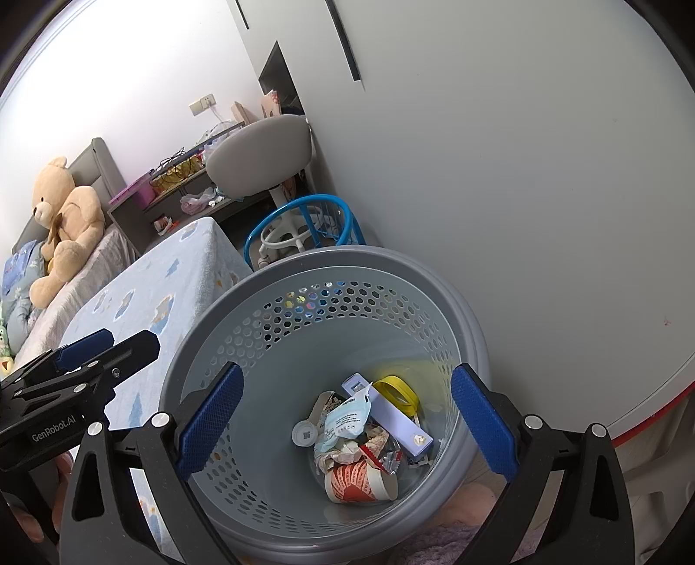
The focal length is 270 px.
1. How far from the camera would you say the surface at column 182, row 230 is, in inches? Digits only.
22.1
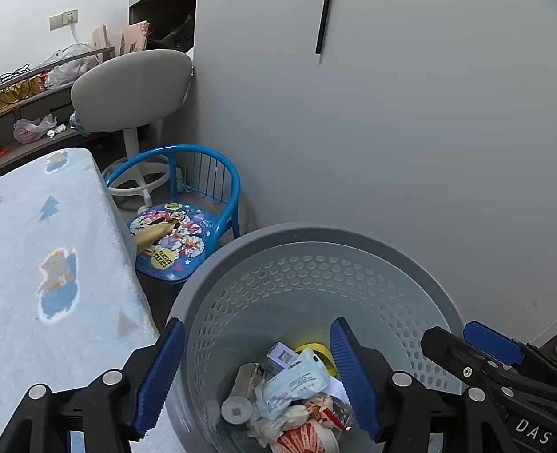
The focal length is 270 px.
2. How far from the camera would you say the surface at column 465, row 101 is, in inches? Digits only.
9.6
